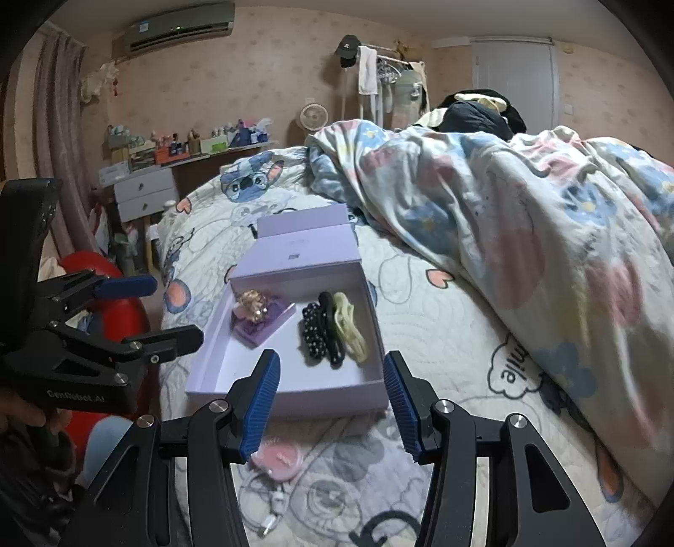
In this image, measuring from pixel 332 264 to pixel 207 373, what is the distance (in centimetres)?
24.3

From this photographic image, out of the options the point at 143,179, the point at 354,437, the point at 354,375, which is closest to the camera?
the point at 354,437

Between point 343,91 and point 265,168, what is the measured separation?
61.95 inches

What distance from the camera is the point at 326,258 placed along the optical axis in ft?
1.36

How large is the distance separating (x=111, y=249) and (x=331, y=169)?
147.7 cm

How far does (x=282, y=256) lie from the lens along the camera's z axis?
452mm

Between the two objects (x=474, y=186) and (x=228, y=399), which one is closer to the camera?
(x=228, y=399)

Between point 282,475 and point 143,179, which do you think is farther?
point 143,179

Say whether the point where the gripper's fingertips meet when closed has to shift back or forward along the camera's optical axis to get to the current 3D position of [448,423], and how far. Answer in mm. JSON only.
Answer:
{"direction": "back", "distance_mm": 63}

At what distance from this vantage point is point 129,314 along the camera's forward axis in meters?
0.68

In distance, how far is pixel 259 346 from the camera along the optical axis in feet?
1.16

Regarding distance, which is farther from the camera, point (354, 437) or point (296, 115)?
point (296, 115)

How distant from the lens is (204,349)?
300mm

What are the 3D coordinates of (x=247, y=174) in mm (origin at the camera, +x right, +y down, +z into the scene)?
(-293, -392, 806)

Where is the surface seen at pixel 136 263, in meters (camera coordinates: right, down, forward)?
(-1.289, -0.160, 1.345)

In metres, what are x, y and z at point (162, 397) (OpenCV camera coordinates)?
(-0.234, 0.152, 0.279)

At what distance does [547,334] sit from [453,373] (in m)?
0.14

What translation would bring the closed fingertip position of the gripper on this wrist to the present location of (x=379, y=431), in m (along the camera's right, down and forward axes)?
(0.050, 0.119, 0.118)

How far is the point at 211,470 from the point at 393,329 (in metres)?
0.32

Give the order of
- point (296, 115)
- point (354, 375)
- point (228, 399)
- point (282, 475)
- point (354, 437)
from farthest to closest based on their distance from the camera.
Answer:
1. point (296, 115)
2. point (354, 375)
3. point (354, 437)
4. point (282, 475)
5. point (228, 399)

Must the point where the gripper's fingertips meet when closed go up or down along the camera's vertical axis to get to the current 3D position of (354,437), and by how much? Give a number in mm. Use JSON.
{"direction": "down", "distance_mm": 123}

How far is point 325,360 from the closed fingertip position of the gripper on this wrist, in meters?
0.20

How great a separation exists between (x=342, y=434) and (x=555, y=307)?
30.2 centimetres

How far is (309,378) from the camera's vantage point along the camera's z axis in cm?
30.2

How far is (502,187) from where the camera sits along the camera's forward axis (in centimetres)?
33.0

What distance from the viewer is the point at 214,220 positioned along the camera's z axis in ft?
2.19

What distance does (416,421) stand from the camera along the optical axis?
0.07 metres
